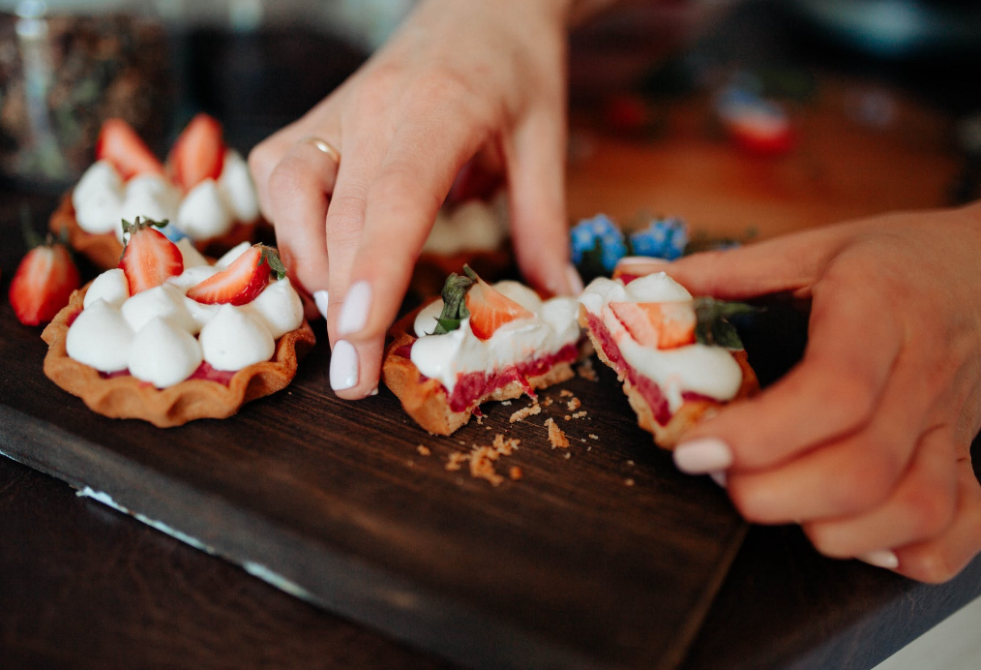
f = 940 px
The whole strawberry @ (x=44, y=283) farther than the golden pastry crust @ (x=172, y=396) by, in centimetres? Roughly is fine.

Subtracting the depth of the golden pastry crust @ (x=172, y=396) from that of the whole strawberry @ (x=44, y=283) gives 6 centimetres.

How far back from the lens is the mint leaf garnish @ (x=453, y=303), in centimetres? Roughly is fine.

The distance from the camera to the mint leaf garnish @ (x=453, y=303) comes out to 32 centimetres.

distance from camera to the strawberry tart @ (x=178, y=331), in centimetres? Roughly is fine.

The camera is separated from the strawberry tart @ (x=178, y=331) by 31 centimetres.

